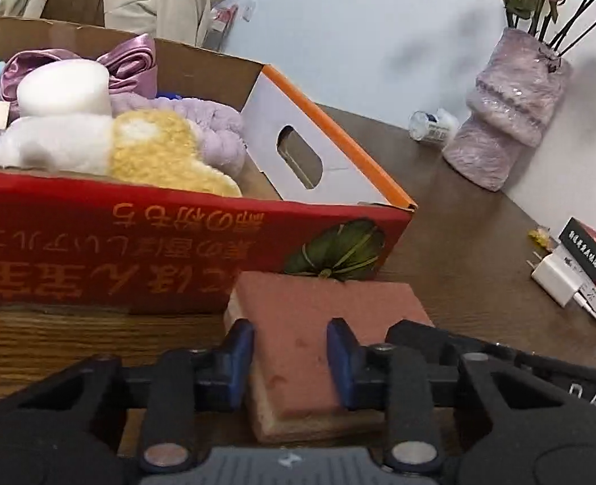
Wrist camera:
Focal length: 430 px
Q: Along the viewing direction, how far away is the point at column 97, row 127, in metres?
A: About 0.189 metres.
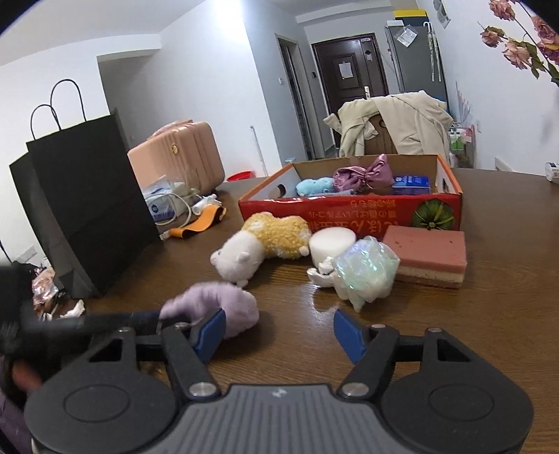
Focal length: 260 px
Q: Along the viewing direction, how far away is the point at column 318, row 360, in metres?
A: About 0.210 metres.
